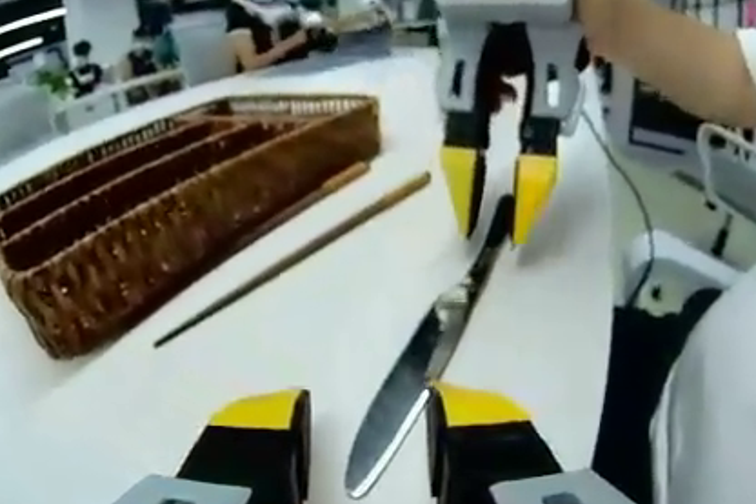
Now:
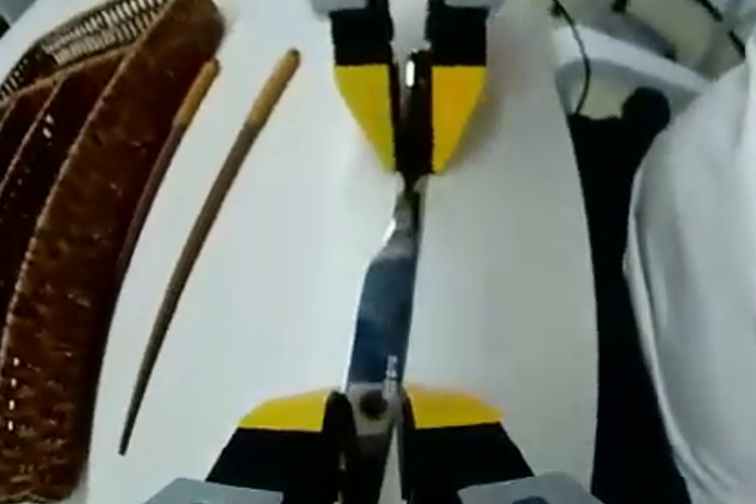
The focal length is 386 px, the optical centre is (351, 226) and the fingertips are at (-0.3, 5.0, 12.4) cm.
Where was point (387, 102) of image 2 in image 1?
[472, 173]
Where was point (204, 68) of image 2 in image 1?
[358, 164]
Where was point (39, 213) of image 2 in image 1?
[177, 184]
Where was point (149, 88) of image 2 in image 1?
[310, 156]
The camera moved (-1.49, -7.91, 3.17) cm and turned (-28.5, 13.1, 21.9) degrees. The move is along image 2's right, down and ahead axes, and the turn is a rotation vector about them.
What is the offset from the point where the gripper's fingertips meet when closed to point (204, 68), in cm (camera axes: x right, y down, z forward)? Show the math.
Match in image 1: (358, 164)
Lens distortion: too large to triangulate
Estimated depth ~ 21.6 cm
Right of the camera ~ -9.3 cm
Down from the camera ~ -10.0 cm
Offset = (right, down, depth) - fingertips = (-9.3, -10.0, 21.6) - (-0.3, 5.0, 12.4) = (-9.0, -15.0, 9.2) cm
Between the fingers? no
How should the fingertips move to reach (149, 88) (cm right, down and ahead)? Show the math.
Match in image 1: (310, 156)
Lens distortion: too large to triangulate
Estimated depth ~ 18.3 cm
Right of the camera ~ -11.2 cm
Down from the camera ~ -7.7 cm
Offset = (right, down, depth) - fingertips = (-11.2, -7.7, 18.3) - (-0.3, 5.0, 12.4) = (-10.9, -12.7, 5.9) cm
Between the fingers? no
